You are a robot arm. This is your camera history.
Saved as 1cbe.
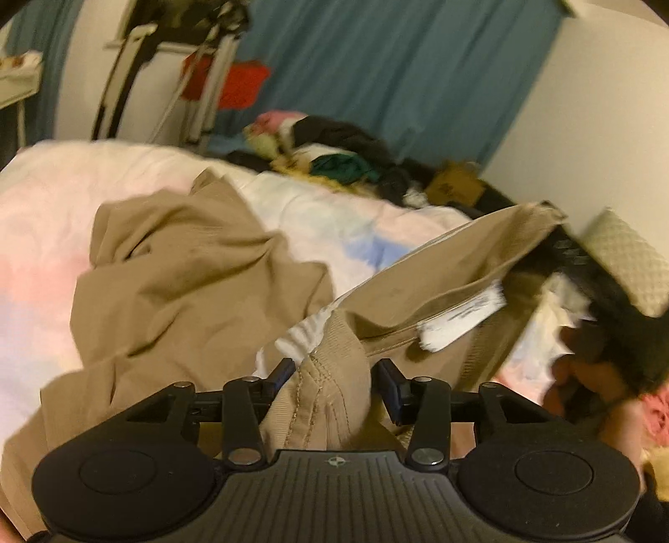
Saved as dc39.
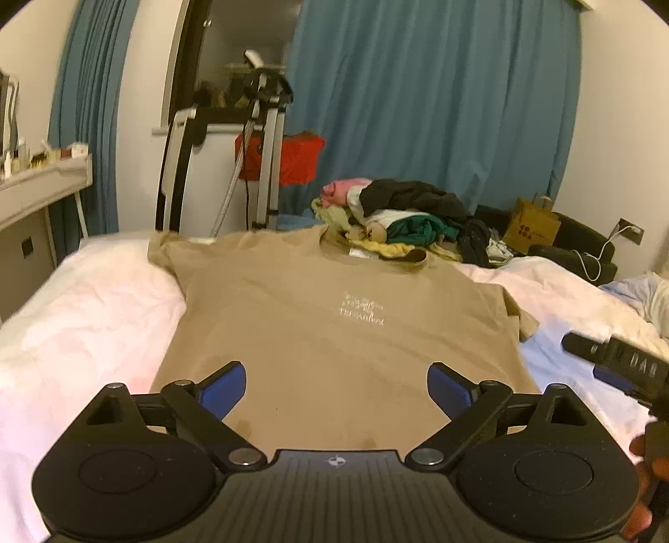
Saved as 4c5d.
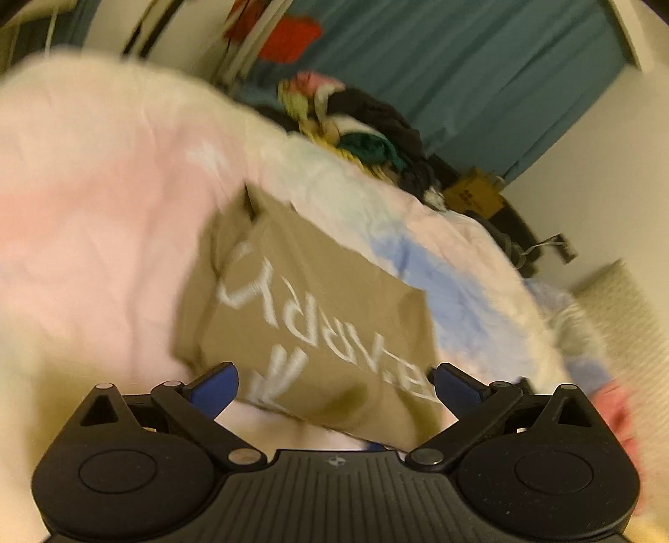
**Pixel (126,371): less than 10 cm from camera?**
No.

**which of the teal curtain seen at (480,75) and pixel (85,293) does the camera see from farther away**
teal curtain seen at (480,75)

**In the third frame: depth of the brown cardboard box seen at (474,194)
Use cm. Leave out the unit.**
157.4

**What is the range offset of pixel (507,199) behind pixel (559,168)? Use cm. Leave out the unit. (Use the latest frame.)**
30.9

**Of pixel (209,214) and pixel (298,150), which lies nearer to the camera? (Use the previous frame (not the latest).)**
pixel (298,150)

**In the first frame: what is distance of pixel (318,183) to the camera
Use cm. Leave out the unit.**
115.3

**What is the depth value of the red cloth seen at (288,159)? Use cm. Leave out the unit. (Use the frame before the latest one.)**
108.4

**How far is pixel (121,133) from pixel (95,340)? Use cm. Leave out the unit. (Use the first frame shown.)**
161.4

